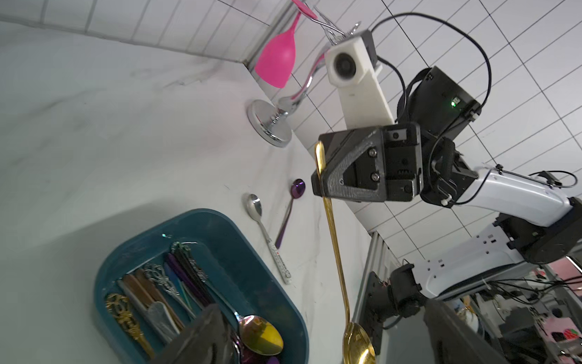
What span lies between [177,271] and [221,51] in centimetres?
60.6

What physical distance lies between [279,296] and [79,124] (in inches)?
13.68

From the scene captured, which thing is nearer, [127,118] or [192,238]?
[192,238]

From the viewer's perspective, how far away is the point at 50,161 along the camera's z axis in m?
0.309

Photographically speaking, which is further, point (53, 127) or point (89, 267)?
point (53, 127)

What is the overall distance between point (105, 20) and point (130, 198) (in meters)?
0.323

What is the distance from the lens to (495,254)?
0.379 m

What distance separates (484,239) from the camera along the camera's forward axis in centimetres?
40.0

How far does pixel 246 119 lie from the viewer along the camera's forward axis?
64.5cm

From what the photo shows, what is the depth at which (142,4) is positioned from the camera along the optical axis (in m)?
0.469

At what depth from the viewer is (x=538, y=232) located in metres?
0.329

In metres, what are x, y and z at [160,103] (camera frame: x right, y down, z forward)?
(-0.237, -0.137, 0.468)

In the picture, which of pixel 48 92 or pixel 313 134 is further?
pixel 313 134

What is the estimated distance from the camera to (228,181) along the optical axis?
0.485 meters

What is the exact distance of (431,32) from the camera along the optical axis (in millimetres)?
576

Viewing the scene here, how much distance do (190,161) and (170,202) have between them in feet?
0.300

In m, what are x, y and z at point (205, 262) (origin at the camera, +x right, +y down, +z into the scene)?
(-0.118, 0.107, 0.352)

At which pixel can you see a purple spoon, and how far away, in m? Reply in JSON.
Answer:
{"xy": [288, 214], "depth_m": 0.556}
